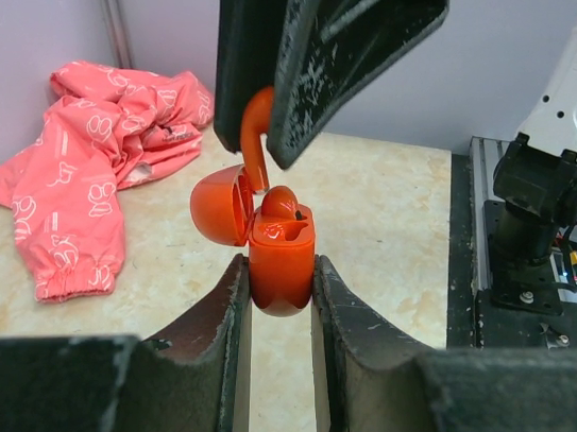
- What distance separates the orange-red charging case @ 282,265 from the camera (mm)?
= 118
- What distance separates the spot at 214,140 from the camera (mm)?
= 755
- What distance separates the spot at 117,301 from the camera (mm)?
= 452
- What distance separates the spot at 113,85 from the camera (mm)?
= 734
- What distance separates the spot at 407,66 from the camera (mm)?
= 714
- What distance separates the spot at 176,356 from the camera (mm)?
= 67
